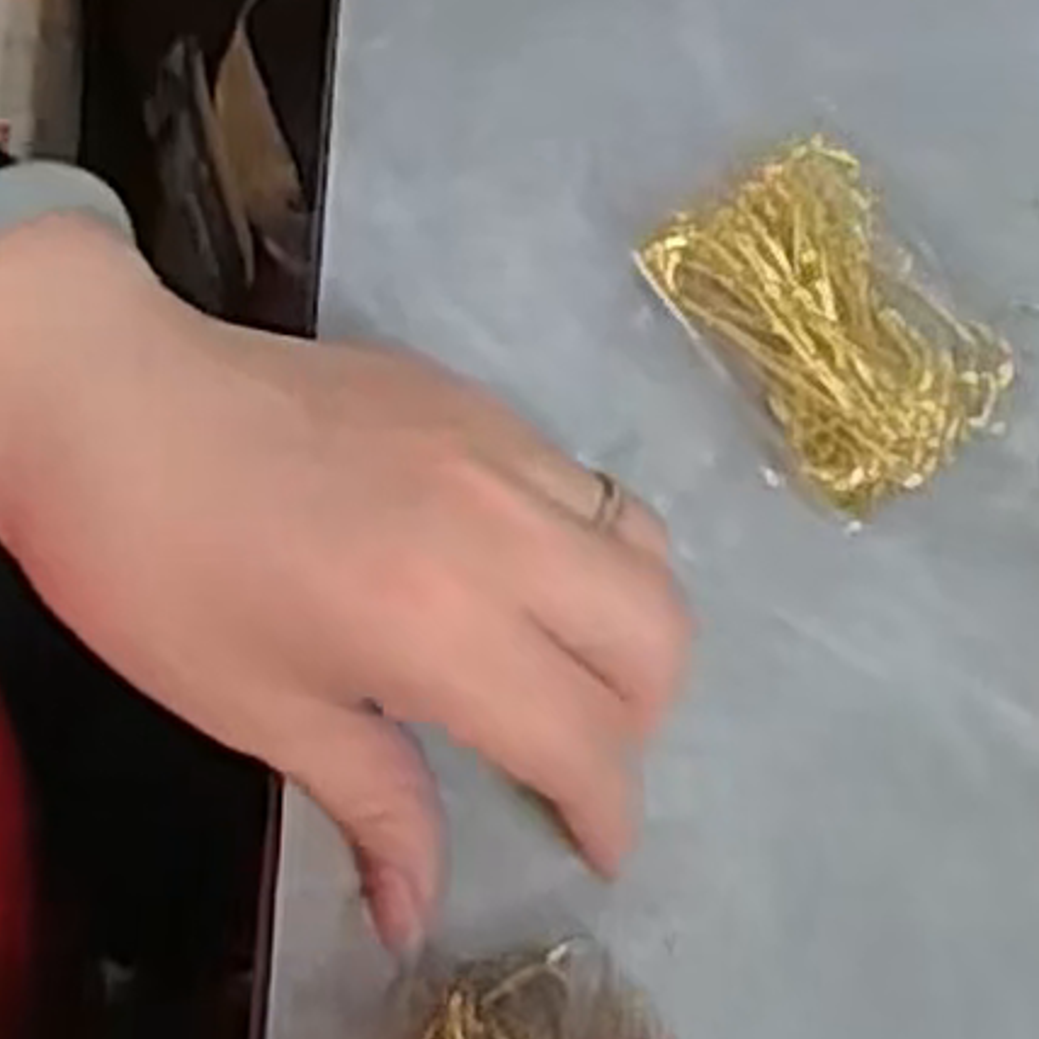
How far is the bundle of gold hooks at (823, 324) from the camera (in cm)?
36.2
